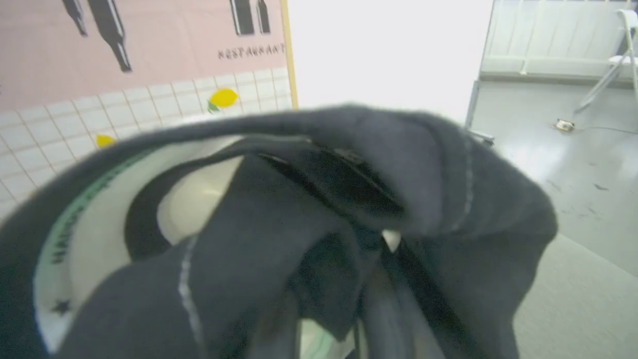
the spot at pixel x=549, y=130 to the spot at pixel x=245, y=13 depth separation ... 108.3 centimetres
